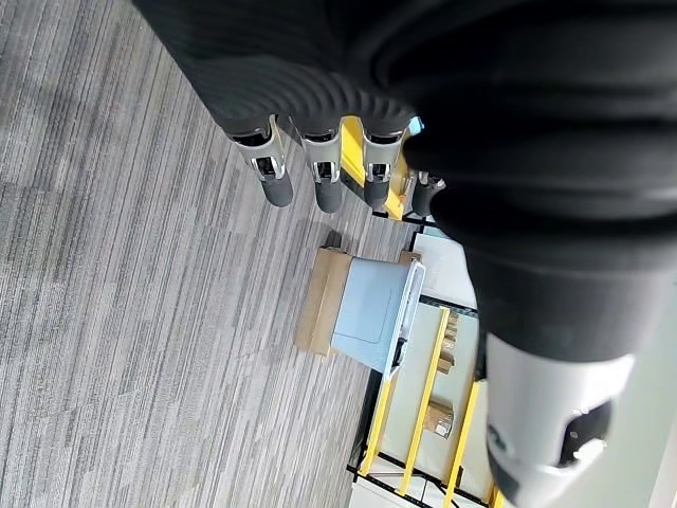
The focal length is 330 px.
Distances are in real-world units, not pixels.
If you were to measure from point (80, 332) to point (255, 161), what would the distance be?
0.613m

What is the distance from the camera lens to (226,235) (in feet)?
2.642

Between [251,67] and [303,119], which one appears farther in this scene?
[303,119]

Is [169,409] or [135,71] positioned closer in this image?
[135,71]

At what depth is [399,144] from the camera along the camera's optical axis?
144 mm

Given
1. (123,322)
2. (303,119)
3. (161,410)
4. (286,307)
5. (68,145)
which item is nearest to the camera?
(303,119)

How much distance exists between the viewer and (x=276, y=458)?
4.321 feet

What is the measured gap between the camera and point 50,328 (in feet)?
1.738

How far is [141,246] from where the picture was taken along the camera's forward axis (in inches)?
24.56

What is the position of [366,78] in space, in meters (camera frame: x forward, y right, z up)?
(0.066, 0.004, 0.039)

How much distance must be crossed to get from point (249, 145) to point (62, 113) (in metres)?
0.529

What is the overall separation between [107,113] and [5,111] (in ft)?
0.412

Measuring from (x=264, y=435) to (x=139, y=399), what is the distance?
59.9 centimetres

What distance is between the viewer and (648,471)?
1865mm

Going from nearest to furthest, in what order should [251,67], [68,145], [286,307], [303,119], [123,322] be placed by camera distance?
[251,67] → [303,119] → [68,145] → [123,322] → [286,307]

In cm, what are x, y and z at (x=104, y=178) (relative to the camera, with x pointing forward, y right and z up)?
(54.1, -39.3, 15.4)

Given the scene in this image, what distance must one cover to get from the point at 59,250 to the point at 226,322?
1.385 ft

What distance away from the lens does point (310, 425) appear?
153.9cm

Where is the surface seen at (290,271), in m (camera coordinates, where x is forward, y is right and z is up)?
(1.079, -0.181, 0.005)

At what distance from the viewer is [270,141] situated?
5.28 inches

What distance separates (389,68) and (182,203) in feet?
2.332

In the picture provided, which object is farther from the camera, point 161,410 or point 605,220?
point 161,410

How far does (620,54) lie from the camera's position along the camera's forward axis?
0.040 metres
